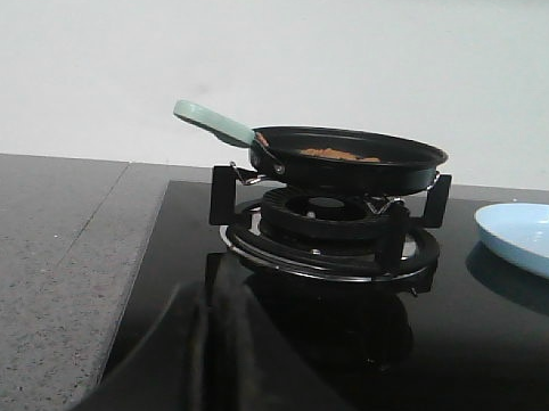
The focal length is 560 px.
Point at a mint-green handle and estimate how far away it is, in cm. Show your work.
Pixel: (234, 133)
Edges: (175, 104), (251, 142)
Size in the image = √((251 - 175)² + (142 - 104)²) = 85 px
Physical size ≈ 6.1 cm
Distance = focal length × physical size / size in the image = 560 × 6.1 / 85 = 40.2 cm
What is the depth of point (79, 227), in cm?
49.5
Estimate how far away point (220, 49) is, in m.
0.70
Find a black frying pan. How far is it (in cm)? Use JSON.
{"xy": [403, 171], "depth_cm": 39.2}
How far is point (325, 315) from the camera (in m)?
0.35
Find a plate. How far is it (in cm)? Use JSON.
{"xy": [538, 238], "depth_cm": 51.4}
